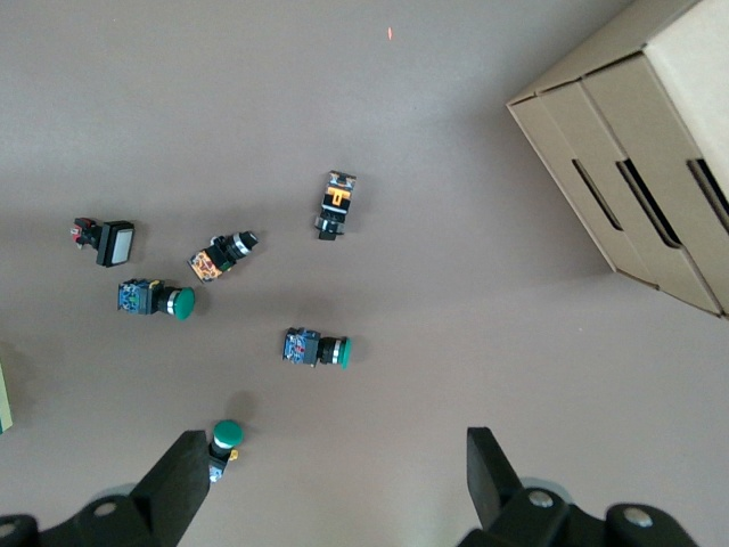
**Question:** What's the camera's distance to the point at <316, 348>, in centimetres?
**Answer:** Depth: 52.4 centimetres.

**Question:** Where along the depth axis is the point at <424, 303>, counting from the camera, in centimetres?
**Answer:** Somewhere near 54.0 centimetres.

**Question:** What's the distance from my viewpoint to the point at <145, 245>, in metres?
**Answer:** Estimated at 0.519 metres.

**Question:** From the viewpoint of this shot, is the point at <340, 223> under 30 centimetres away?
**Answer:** no

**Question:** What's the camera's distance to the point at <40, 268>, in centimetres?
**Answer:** The depth is 52.6 centimetres.

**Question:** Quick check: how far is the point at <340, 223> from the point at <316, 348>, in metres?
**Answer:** Close to 0.150 metres.

